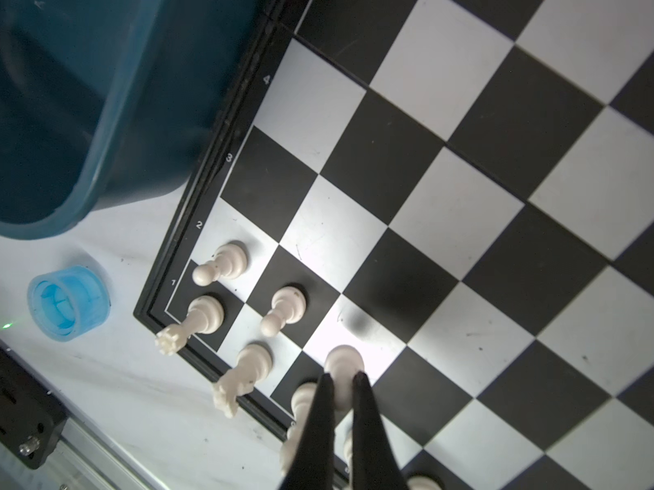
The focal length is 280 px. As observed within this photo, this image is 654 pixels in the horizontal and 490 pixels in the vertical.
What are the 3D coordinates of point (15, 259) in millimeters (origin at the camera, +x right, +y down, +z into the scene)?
(-227, 10, 212)

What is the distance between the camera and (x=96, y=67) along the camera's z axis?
0.501ft

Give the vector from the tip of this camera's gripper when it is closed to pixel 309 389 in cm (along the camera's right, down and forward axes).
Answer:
(-1.2, 1.8, 3.8)

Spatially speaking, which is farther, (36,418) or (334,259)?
(36,418)

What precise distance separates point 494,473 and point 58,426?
31.3cm

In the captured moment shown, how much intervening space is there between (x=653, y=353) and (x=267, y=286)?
0.15 metres

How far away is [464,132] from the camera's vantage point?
9.7 centimetres

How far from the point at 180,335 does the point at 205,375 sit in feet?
0.14

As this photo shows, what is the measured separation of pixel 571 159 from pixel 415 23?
2.79 inches

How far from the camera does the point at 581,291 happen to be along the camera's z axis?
9.8cm

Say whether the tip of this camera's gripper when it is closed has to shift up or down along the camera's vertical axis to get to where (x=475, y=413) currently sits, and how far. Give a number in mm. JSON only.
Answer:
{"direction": "down", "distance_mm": 23}

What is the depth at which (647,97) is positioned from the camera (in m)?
0.08

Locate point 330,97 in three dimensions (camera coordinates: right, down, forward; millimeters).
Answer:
(2, -55, 107)

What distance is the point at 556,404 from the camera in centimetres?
11.0

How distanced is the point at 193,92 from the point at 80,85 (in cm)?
10.8

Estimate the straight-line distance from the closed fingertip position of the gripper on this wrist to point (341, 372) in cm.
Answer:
0.7

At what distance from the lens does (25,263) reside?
0.21 m

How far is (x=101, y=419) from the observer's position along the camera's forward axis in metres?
0.23

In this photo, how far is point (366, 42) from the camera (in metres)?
0.10

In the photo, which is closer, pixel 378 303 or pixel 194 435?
pixel 378 303

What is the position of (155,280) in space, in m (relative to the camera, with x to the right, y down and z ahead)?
(-0.090, 0.017, 0.150)

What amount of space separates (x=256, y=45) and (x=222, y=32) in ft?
0.05

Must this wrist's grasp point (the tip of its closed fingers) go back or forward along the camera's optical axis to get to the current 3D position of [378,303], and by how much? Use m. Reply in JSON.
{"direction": "forward", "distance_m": 0.024}

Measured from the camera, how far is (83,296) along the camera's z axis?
0.18m

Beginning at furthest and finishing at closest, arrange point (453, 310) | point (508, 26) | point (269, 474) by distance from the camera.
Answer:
1. point (269, 474)
2. point (453, 310)
3. point (508, 26)

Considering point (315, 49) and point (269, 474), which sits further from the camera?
point (269, 474)

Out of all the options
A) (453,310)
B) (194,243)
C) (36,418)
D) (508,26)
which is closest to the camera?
(508,26)
